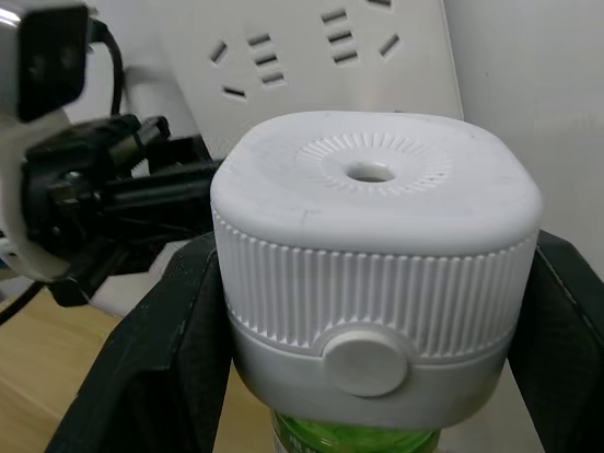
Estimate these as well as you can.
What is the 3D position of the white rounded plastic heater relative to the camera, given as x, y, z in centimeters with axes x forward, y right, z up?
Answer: (6.0, 0.7, -0.6)
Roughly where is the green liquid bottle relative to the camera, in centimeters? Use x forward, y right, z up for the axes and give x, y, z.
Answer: (8.0, -0.5, -4.6)
